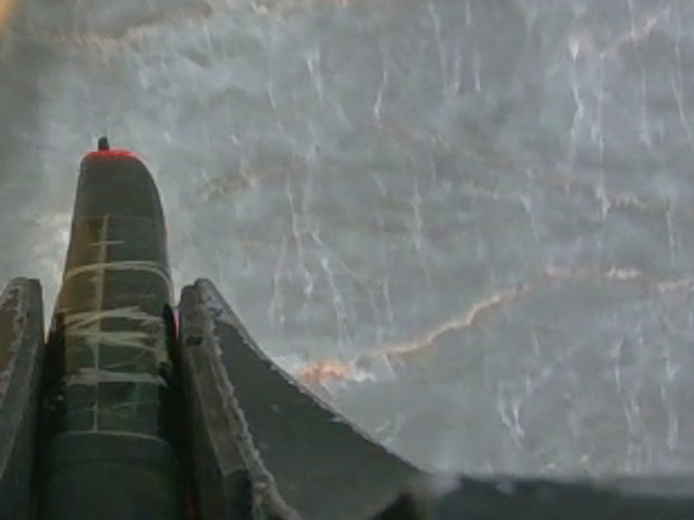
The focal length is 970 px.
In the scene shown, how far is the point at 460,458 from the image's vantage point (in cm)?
37.2

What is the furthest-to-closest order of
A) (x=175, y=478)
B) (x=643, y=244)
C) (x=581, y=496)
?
(x=643, y=244), (x=175, y=478), (x=581, y=496)

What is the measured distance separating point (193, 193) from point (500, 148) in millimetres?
115

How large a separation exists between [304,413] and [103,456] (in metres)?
0.029

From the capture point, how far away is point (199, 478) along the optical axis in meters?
0.108

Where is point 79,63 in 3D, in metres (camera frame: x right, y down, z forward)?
(-0.086, -0.064, 0.301)

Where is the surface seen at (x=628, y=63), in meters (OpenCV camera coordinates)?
(0.101, -0.073, 0.383)

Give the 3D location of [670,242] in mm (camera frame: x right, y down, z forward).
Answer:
(118, -8, 398)

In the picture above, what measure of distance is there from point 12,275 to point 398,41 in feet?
0.512

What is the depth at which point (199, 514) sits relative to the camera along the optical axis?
109 mm

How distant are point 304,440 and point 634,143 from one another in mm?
323

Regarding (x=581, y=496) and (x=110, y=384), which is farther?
(x=110, y=384)

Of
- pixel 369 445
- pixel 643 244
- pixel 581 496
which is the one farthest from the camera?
pixel 643 244

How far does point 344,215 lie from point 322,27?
0.065 metres

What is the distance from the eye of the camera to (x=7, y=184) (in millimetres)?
296

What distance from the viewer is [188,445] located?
0.390ft

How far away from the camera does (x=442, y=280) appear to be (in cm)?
36.1

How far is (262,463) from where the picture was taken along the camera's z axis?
0.082 metres

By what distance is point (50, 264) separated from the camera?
0.305 meters

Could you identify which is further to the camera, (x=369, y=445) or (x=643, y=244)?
(x=643, y=244)

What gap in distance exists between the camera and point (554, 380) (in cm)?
38.4

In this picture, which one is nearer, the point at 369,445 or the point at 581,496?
the point at 581,496

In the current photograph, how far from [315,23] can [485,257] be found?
10.5 centimetres
